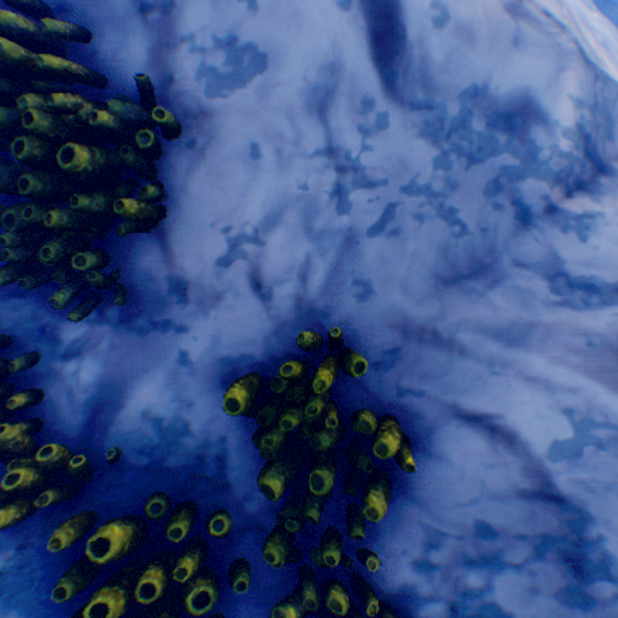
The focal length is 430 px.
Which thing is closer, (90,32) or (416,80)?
(416,80)

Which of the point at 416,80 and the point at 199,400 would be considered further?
the point at 199,400

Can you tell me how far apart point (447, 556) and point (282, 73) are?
139 inches

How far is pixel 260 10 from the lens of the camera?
9.89 feet

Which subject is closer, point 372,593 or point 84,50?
point 372,593

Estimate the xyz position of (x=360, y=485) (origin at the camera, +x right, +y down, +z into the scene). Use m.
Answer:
(0.39, 1.30, 3.23)

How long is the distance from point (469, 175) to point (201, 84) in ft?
6.93

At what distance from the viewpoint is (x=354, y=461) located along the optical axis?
3097 millimetres

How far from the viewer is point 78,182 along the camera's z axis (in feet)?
10.3

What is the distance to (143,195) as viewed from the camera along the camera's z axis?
3191 millimetres

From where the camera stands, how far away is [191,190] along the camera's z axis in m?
3.34

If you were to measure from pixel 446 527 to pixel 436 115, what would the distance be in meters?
2.92

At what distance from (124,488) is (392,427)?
2132mm

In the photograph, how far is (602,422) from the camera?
273 centimetres

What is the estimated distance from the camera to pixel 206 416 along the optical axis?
3454 millimetres

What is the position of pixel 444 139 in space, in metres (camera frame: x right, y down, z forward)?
(1.02, -1.26, 3.07)

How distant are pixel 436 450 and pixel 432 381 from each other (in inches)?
19.0

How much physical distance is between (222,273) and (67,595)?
87.9 inches

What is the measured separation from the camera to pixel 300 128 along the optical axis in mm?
3070

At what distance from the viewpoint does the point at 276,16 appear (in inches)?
118

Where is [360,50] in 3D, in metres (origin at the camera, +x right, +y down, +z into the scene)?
(0.37, -1.85, 2.97)
